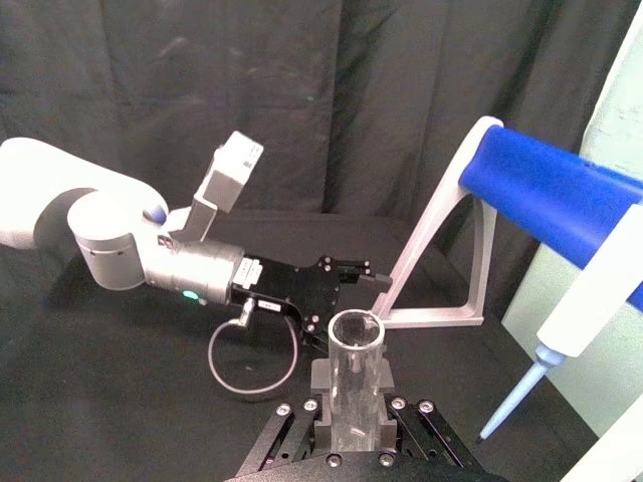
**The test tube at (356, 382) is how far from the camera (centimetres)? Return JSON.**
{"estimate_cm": 12.6}

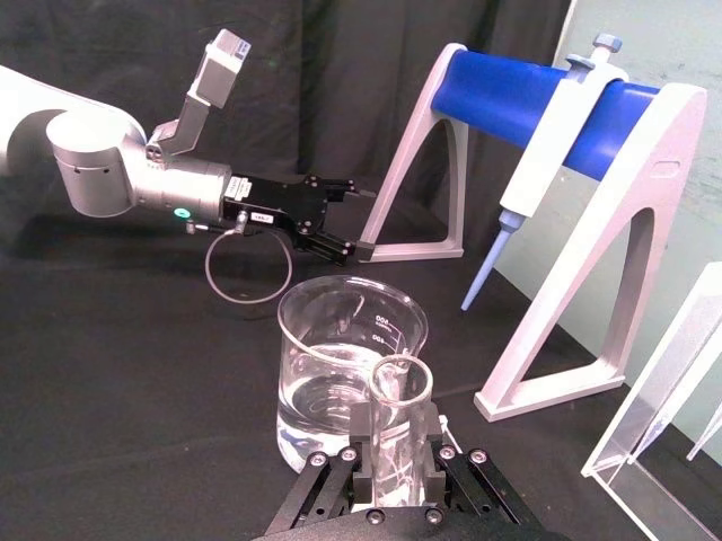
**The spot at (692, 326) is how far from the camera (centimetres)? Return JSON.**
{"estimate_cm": 27.4}

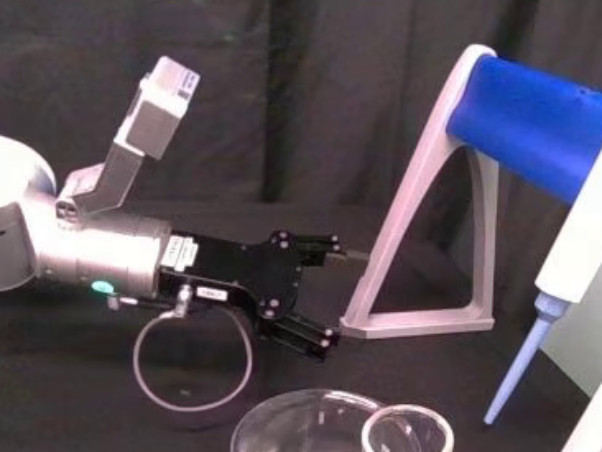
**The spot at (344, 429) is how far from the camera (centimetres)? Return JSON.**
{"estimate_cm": 34.3}

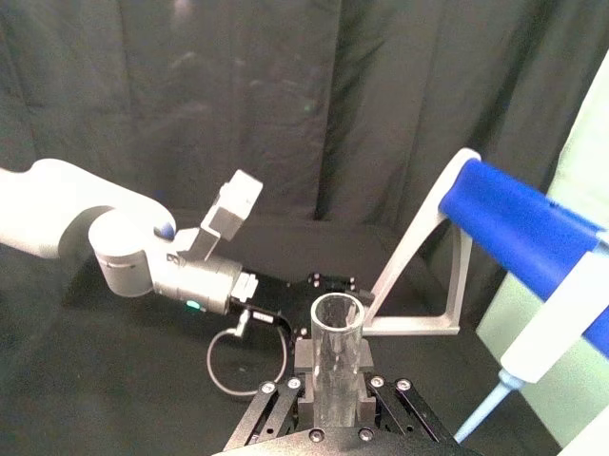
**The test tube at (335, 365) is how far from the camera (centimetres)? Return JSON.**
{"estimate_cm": 14.7}

